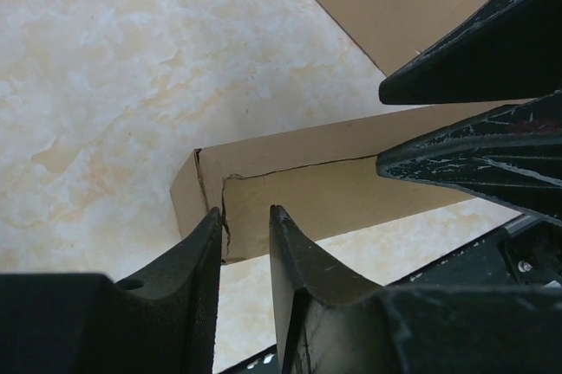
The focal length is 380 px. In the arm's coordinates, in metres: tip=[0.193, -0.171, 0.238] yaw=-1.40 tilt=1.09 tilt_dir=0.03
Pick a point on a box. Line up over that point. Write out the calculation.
Box: pixel (303, 170)
Where the gripper would land: (237, 217)
Offset right in the image: about 0.028 m
Offset up in the image: about 0.021 m
Image right, in the arm's axes = (cos(yaw), sin(yaw)) = (cos(-1.40), sin(-1.40)) = (0.170, -0.985)
Image up, in the arm's axes = (-sin(yaw), cos(yaw)) = (0.985, 0.170)
Move = offset right * image right + offset up * image up = 0.028 * (0.170, -0.985) + 0.021 * (0.985, 0.170) = (0.025, -0.024) m
New position = tip + move = (0.193, -0.171) + (0.025, -0.024) = (0.218, -0.195) m
Distance to move = sqrt(0.025^2 + (-0.024)^2) = 0.035 m
Lined up before the move (within 0.02 m)? 0.035 >= 0.02, so no
